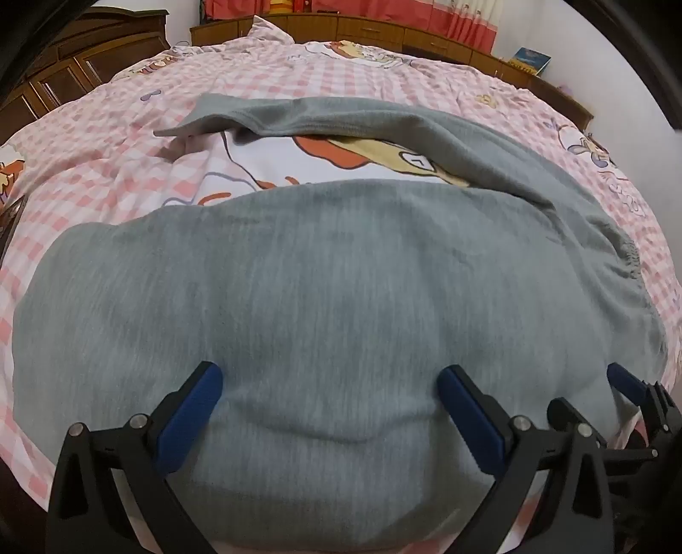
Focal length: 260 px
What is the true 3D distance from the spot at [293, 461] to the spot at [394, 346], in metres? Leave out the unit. 0.060
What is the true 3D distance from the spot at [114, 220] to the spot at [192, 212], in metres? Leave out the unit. 0.076
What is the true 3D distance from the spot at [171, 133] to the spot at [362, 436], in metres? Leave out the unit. 0.289
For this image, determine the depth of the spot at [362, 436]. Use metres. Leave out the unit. 0.088
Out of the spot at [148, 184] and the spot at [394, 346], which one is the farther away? spot at [148, 184]
